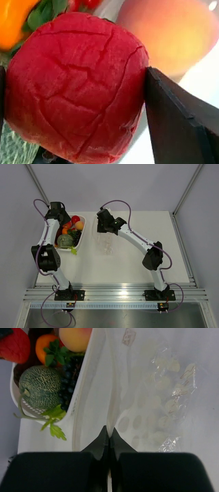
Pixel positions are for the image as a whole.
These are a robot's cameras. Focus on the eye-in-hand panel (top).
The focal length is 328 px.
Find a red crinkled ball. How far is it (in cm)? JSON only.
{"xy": [81, 57], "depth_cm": 12.9}
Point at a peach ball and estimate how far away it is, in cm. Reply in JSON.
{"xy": [169, 28], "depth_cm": 23.9}
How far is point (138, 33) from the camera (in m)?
0.244
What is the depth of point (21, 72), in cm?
13.2
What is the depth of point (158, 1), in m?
0.246
